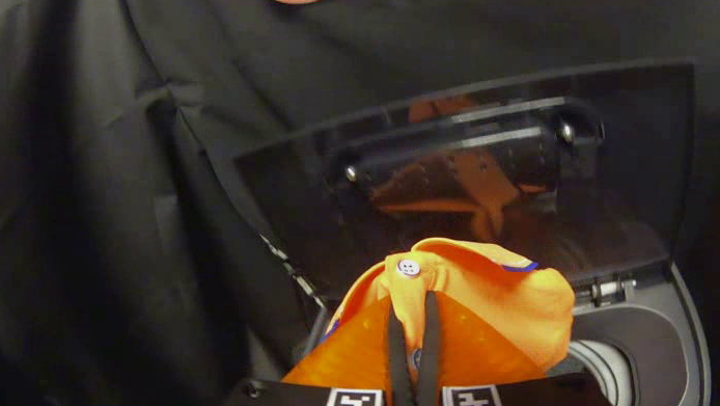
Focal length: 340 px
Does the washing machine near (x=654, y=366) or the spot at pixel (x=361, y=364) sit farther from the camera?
washing machine near (x=654, y=366)
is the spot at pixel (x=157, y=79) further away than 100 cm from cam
nope
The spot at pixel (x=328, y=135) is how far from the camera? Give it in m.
0.257
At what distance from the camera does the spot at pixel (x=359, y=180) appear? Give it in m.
0.273
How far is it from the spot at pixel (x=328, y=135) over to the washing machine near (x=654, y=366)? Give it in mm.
374
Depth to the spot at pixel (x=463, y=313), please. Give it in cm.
11.7
